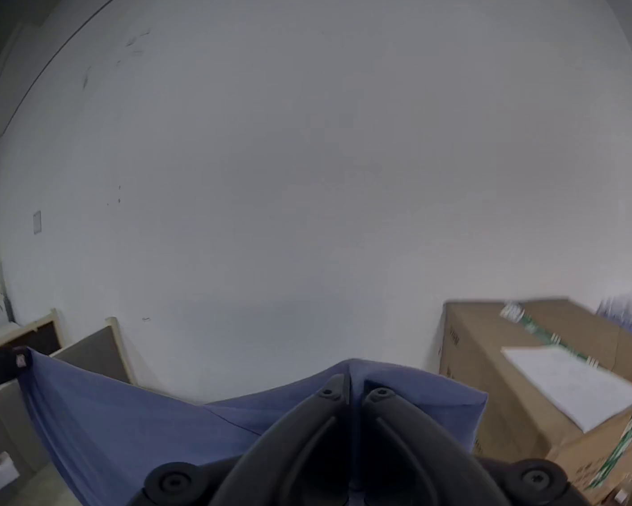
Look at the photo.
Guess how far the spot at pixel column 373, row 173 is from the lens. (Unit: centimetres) 74.5
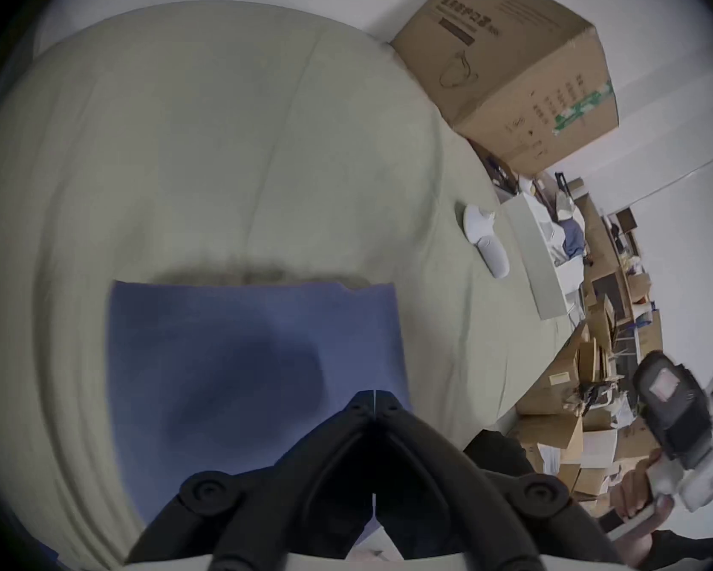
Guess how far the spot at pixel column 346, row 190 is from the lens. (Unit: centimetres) 24.8
